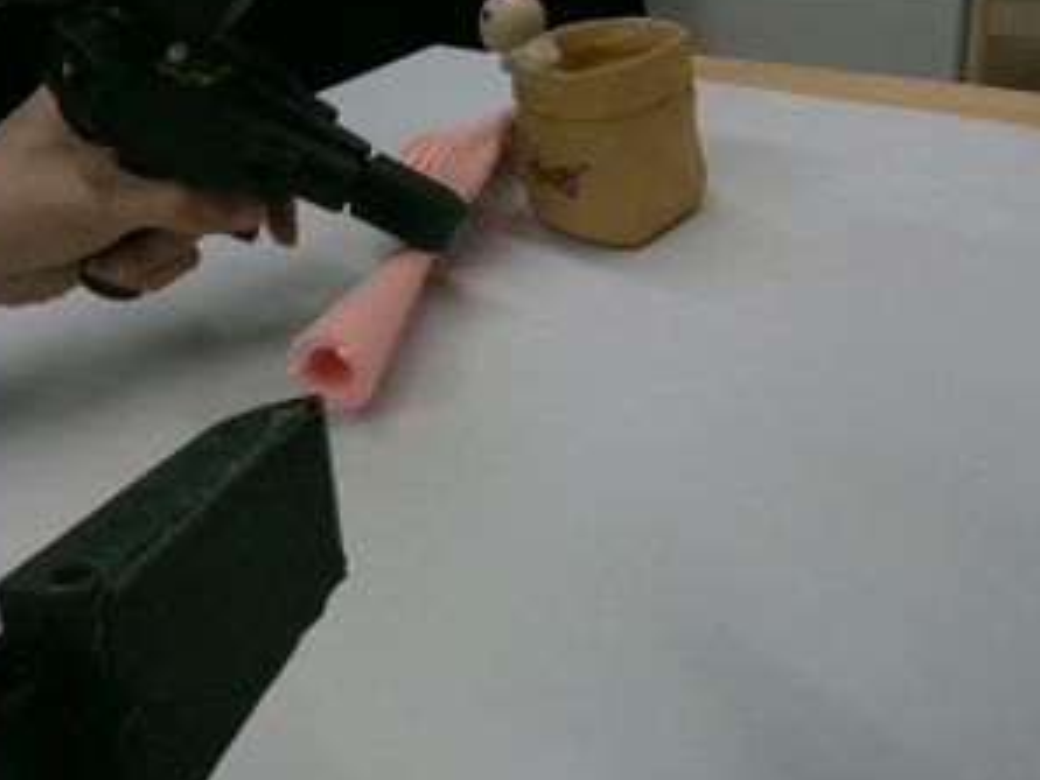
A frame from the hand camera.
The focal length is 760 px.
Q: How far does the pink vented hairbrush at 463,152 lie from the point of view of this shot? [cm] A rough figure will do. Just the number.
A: 35
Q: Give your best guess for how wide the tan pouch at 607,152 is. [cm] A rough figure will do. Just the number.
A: 8
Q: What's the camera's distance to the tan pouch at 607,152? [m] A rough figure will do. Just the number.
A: 0.30
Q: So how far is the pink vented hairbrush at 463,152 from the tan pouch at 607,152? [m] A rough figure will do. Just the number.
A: 0.09
